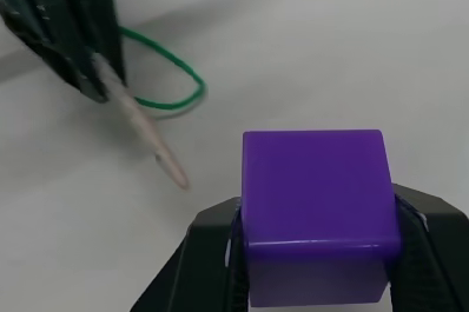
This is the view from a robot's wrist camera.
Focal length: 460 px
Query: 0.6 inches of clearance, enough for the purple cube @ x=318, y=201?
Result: No
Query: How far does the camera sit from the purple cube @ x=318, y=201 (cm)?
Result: About 8.4 centimetres.
